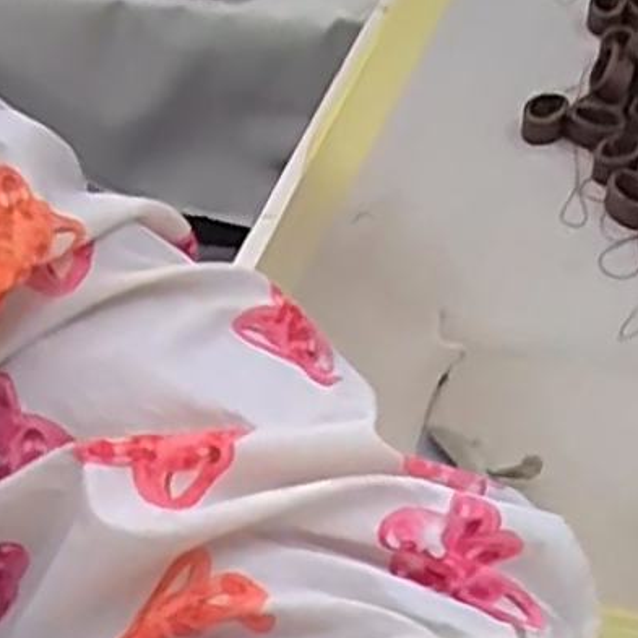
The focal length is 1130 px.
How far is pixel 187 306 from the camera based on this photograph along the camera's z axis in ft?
0.76

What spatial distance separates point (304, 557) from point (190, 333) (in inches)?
2.15

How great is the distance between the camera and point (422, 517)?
7.53 inches

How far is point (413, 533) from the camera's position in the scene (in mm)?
190

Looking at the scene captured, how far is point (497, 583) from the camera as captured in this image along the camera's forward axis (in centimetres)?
19.3

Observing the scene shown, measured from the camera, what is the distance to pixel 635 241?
0.37m

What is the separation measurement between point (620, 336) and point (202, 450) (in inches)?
6.74

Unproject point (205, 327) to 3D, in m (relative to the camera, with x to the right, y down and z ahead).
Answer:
(-0.022, 0.002, 0.230)

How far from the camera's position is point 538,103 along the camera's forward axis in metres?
0.41

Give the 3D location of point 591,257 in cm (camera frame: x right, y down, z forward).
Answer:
(8.8, -2.0, 36.4)

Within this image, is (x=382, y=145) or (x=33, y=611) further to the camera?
(x=382, y=145)

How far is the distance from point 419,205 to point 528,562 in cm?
20.3

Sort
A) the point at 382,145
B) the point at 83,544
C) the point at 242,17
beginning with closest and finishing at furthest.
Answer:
the point at 83,544
the point at 382,145
the point at 242,17

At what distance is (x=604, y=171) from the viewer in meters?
0.39

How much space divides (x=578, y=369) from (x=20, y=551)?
168 mm

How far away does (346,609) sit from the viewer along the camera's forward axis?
186 mm

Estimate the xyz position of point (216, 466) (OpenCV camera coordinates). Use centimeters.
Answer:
(-1.8, 2.6, 19.7)

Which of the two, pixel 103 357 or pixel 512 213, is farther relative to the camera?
pixel 512 213

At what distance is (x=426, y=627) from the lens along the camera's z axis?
182mm

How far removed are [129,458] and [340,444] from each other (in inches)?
1.44

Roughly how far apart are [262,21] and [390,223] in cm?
33.0

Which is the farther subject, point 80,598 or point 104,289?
point 104,289

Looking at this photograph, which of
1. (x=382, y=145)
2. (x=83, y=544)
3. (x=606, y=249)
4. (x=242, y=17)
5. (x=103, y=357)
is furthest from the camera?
(x=242, y=17)
